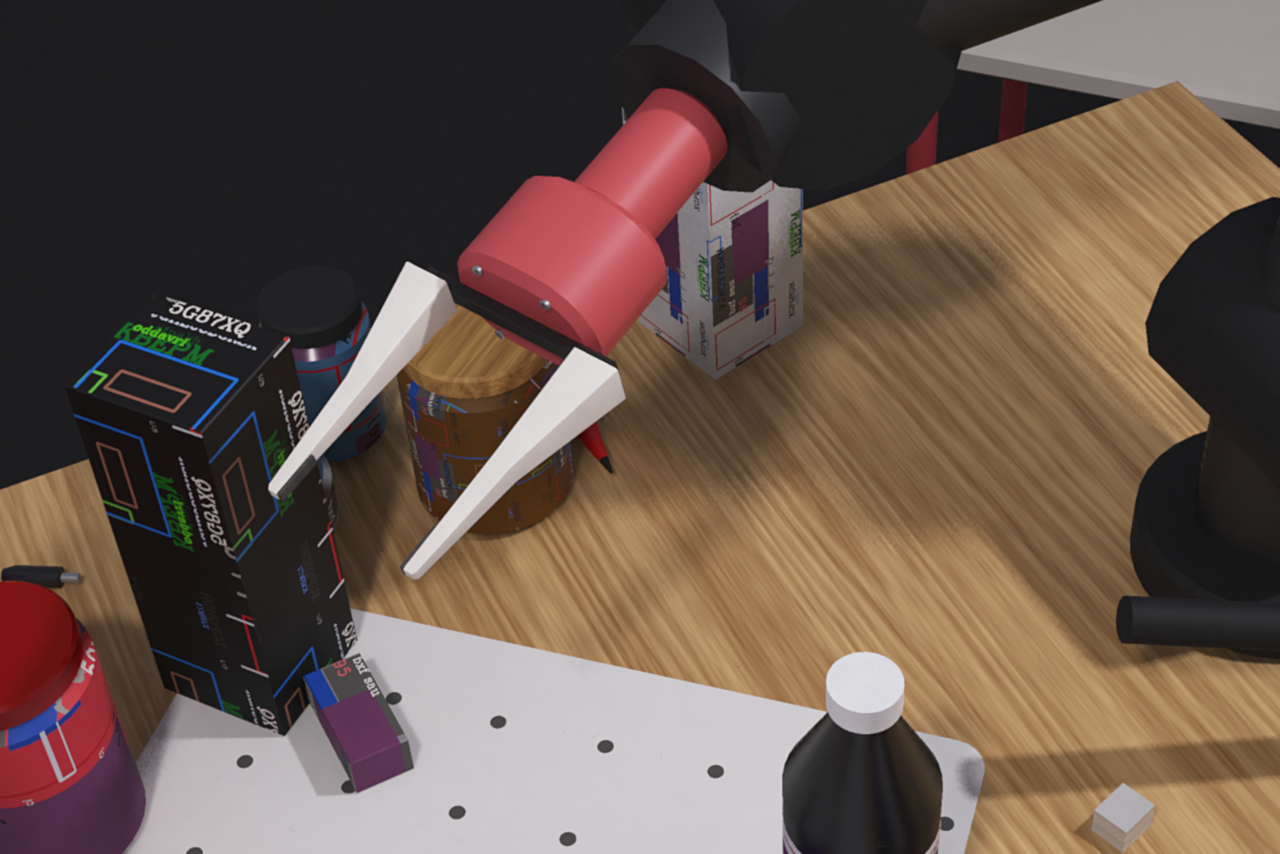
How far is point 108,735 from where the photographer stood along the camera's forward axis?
1006 mm

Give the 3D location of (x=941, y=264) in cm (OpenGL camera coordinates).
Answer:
(18.6, 10.0, -133.2)

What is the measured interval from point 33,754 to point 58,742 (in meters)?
0.012

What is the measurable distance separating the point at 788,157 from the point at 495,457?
0.192 metres

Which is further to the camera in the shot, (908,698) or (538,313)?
(908,698)

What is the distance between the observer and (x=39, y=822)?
99.5 cm

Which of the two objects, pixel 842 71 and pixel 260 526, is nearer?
pixel 842 71

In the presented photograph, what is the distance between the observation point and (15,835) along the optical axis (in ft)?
3.279

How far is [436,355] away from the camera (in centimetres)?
112.1

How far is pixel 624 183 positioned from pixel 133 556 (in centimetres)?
33.6

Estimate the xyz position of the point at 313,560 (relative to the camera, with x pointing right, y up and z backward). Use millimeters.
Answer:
(-162, -66, -1070)

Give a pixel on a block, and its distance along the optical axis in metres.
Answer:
[1122, 817], 1.015 metres

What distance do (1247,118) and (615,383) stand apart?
1195mm

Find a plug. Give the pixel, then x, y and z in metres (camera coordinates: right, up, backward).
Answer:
[40, 575], at (-0.325, -0.080, -1.171)

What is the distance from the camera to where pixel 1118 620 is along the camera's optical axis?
981mm

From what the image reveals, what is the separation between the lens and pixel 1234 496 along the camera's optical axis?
3.529ft

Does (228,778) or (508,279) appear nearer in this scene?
(508,279)

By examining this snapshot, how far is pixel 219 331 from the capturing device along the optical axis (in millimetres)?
992

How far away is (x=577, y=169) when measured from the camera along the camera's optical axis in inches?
102.10
